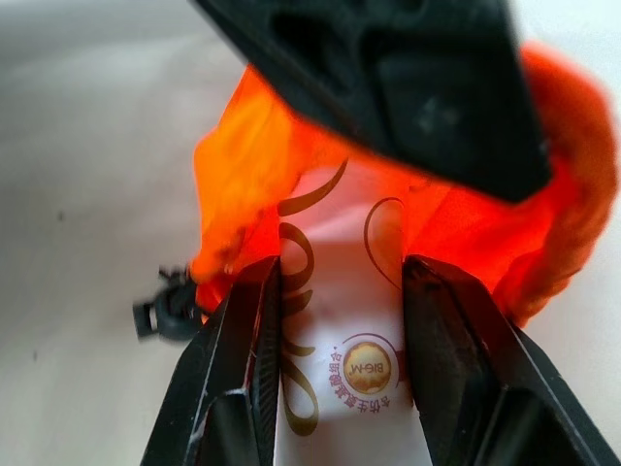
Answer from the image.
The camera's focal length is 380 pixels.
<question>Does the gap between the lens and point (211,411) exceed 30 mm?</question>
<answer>Yes.</answer>
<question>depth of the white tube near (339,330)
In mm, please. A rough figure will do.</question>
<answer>81 mm.</answer>
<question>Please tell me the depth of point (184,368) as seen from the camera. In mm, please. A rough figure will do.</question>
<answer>62 mm.</answer>
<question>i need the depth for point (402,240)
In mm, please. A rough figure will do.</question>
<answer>87 mm.</answer>
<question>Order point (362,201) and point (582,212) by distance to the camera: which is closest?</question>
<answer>Point (582,212).</answer>
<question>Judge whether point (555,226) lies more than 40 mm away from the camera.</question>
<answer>Yes.</answer>
